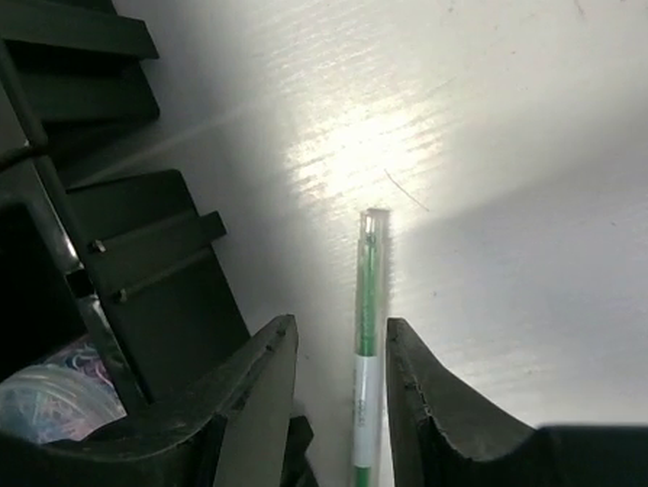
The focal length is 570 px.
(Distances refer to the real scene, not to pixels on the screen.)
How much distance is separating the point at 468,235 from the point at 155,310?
105 millimetres

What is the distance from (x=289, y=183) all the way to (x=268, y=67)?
0.041m

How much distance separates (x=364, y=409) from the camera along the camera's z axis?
216 mm

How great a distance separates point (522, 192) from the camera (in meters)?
0.186

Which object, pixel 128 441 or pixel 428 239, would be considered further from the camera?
pixel 428 239

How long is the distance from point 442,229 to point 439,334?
0.128 ft

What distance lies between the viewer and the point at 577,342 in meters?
0.191

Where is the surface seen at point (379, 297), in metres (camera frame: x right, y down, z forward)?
(0.020, 0.020, 0.208)

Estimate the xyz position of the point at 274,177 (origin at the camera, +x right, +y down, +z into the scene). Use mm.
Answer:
(-18, -24, 212)

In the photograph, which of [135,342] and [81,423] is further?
[81,423]

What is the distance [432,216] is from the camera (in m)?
0.197

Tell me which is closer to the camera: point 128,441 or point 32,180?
point 128,441

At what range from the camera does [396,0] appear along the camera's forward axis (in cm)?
18.5

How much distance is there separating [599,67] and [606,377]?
0.104 metres

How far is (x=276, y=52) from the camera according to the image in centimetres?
20.2

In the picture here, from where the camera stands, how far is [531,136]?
0.181 m

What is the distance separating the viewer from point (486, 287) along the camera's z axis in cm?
19.7

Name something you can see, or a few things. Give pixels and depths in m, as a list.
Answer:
- tub (45, 396): 0.196 m
- thin green pen (370, 352): 0.210 m
- tray (161, 265): 0.179 m
